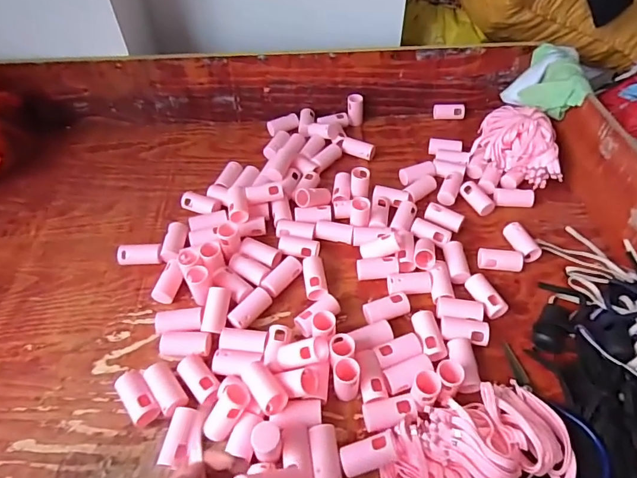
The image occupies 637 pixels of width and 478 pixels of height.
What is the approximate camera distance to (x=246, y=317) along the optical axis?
63.7 cm

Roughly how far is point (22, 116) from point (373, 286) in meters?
0.79

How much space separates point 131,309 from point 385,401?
1.305 feet

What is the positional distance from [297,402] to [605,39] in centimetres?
108.7

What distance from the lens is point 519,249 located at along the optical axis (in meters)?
0.69

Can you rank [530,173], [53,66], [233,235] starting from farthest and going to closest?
[53,66], [530,173], [233,235]

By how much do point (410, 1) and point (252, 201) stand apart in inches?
30.57

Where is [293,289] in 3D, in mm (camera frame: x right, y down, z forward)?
(-38, 76, 680)

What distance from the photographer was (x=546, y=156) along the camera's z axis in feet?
2.44

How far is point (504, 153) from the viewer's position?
0.79 meters

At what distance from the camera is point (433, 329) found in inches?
23.81

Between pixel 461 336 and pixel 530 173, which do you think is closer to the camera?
pixel 461 336

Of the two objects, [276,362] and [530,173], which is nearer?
[276,362]

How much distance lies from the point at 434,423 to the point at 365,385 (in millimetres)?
92

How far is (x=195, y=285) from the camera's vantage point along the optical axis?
64.8 cm

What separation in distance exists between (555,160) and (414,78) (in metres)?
0.33

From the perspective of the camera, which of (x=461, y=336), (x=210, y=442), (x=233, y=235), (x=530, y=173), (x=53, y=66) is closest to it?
(x=210, y=442)

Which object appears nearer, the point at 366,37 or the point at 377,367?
the point at 377,367

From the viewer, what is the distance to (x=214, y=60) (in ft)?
2.79

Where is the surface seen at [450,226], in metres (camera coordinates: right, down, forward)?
(0.220, -0.022, 0.722)

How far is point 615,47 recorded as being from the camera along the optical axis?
1.01 m

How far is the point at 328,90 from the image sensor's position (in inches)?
36.33

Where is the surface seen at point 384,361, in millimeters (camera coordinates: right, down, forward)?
(87, 158, 579)
